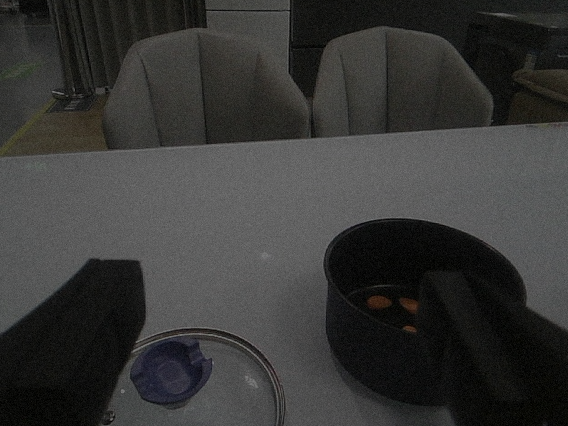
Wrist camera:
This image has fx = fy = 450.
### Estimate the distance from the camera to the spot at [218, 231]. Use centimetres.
The camera is 61.6 cm from the spot at [218, 231].

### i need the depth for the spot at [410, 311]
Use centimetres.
47.5 cm.

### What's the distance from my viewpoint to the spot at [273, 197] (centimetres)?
Depth: 69.9 cm.

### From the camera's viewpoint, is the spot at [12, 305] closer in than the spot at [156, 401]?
no

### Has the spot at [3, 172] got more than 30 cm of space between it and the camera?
yes

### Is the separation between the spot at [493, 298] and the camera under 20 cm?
yes

